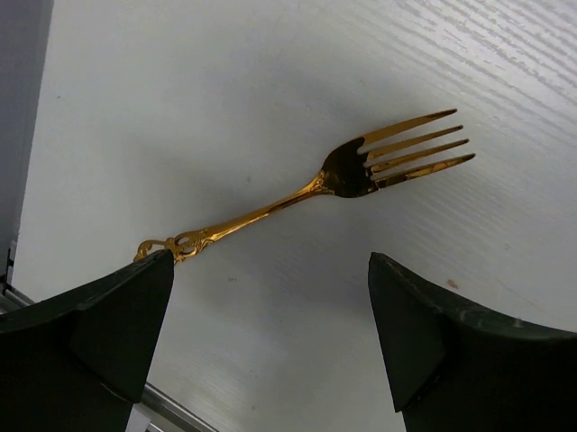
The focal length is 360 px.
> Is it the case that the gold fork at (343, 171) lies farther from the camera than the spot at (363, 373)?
Nope
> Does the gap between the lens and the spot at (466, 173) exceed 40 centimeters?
Nope
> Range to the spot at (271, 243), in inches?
Approximately 7.7 inches
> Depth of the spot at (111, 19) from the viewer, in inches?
Approximately 6.9 inches
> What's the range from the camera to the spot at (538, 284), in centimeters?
Approximately 16.0 centimeters
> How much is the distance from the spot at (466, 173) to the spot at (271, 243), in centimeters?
Approximately 10.1 centimeters
